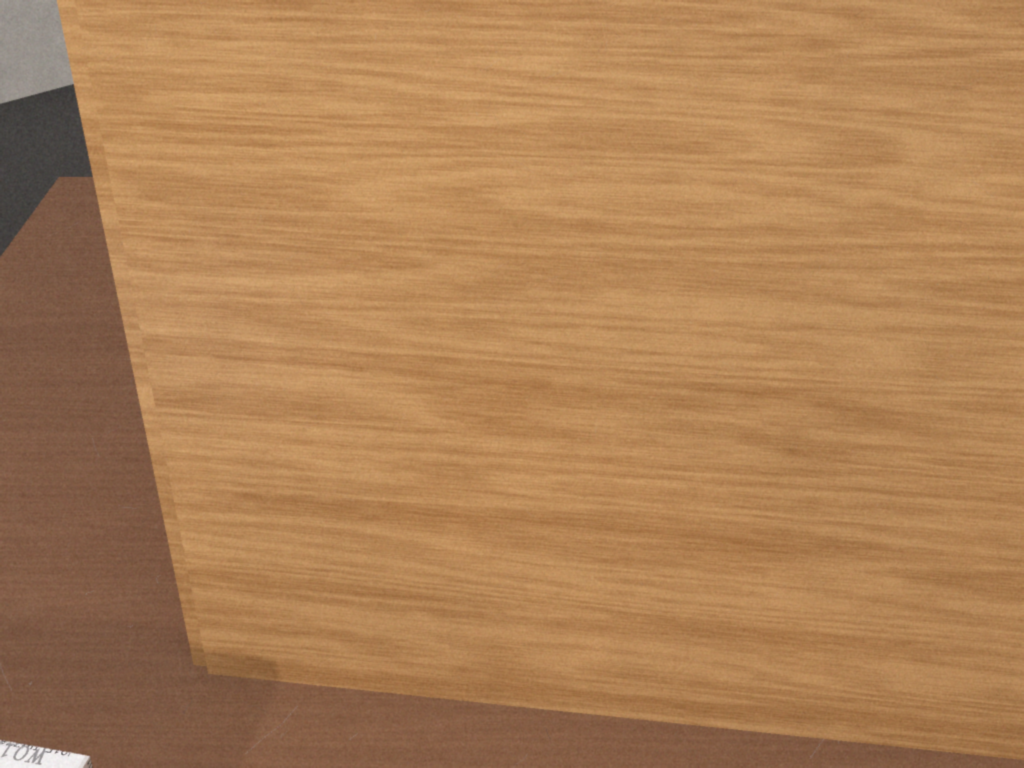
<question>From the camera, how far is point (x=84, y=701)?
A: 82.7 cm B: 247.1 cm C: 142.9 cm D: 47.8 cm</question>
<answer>D</answer>
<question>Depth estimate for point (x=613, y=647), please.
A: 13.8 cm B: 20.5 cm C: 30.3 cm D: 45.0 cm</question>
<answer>D</answer>
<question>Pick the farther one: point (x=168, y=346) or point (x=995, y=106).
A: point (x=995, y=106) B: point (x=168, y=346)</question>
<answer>B</answer>
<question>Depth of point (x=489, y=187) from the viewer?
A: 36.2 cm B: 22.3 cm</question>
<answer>A</answer>
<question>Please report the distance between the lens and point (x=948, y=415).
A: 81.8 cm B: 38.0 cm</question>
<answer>B</answer>
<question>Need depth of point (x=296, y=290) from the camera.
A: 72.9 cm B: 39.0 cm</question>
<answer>B</answer>
